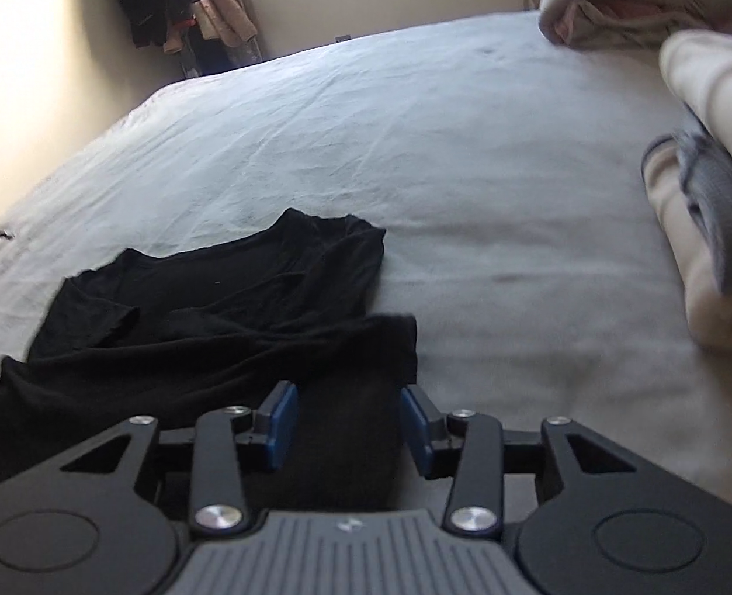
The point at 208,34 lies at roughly 202.0 centimeters from the camera.
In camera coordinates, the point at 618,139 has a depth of 34.3 centimeters.
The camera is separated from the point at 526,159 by 35.6 centimeters.
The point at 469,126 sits 44.1 centimeters from the camera.
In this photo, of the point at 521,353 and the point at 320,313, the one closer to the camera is the point at 521,353.
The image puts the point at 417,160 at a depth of 40.7 centimeters.
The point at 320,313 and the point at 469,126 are 30.1 centimeters apart.
